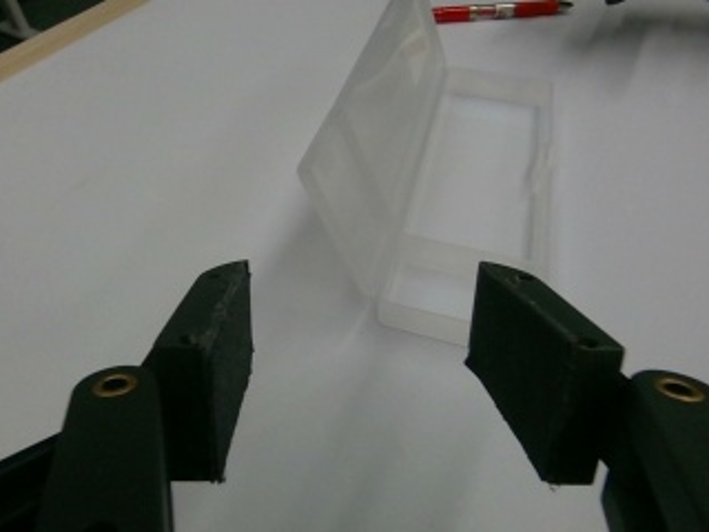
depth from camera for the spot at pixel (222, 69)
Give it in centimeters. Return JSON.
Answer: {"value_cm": 37.6}
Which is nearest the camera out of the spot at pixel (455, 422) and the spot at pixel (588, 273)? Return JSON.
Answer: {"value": "spot at pixel (455, 422)"}
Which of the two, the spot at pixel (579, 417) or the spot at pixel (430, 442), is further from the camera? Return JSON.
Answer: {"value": "spot at pixel (430, 442)"}
